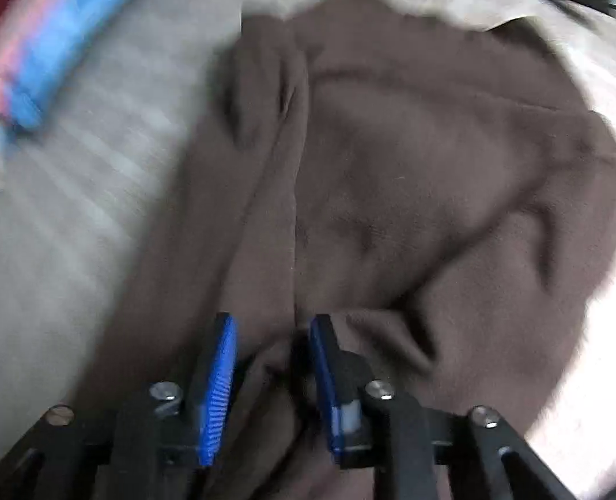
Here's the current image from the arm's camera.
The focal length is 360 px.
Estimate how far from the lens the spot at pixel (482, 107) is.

180mm

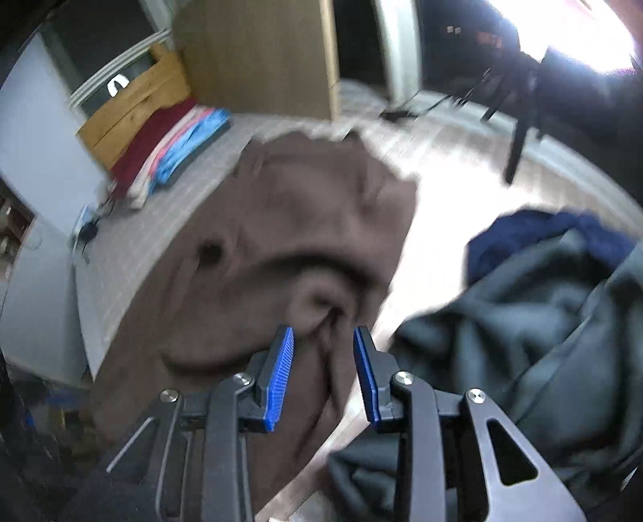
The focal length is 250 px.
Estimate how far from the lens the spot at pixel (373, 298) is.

241mm

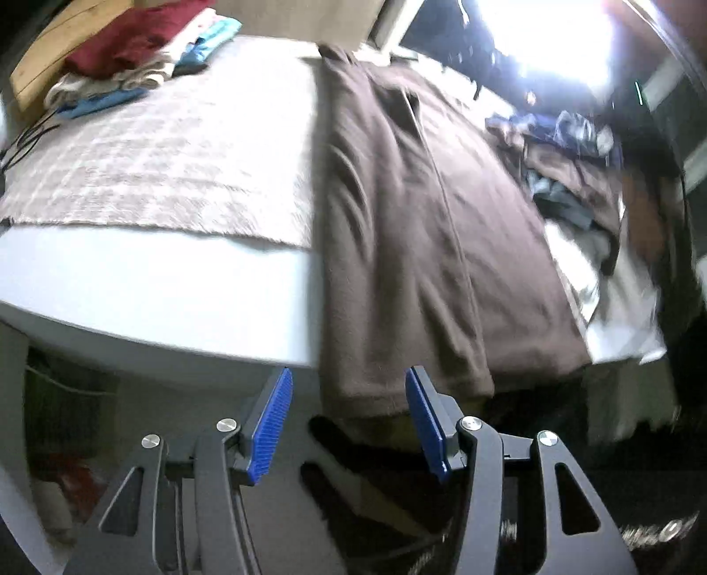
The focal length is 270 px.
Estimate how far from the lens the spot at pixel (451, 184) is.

261mm

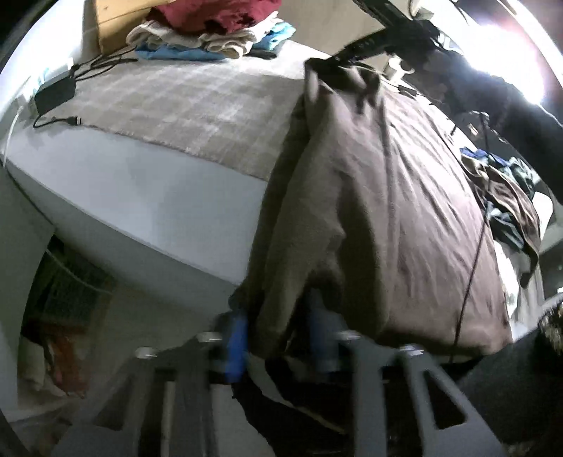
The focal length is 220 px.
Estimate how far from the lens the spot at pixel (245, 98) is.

225mm

